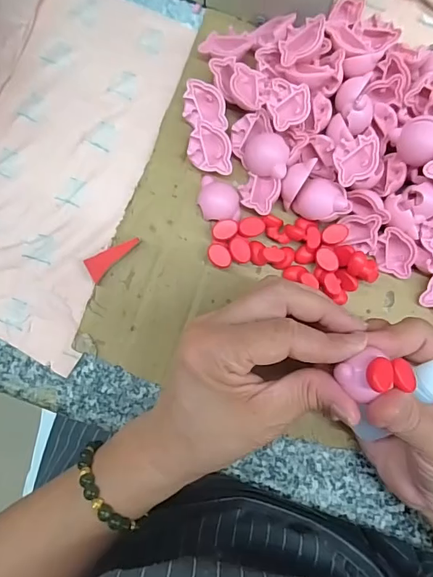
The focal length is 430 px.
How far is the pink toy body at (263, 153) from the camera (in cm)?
28.7
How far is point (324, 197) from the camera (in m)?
0.27
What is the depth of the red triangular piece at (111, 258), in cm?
27.9
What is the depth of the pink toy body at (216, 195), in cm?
28.9
